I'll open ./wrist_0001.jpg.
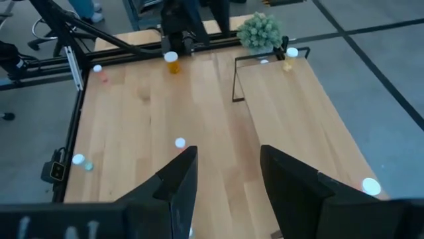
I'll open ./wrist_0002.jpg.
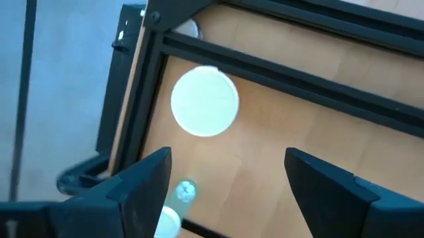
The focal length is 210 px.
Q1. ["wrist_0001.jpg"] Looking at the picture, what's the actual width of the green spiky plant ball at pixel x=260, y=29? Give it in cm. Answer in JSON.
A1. {"answer_cm": 12.9}

